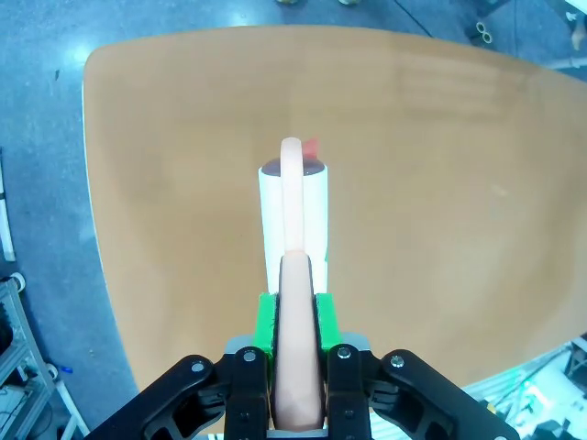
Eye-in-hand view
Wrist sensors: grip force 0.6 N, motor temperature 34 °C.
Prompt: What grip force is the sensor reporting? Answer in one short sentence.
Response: The grip force is 0.6 N.

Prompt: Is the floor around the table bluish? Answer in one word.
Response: Yes

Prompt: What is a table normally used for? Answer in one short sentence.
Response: It is used to put things on or to work at.

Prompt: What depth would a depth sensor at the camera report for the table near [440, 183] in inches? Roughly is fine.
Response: Around 17 in.

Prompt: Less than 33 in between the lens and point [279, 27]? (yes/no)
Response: Yes

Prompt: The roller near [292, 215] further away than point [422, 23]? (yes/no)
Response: No

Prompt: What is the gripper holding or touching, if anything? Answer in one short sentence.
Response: It is holding the pale pink handle of a tool with a white cylinder on it.

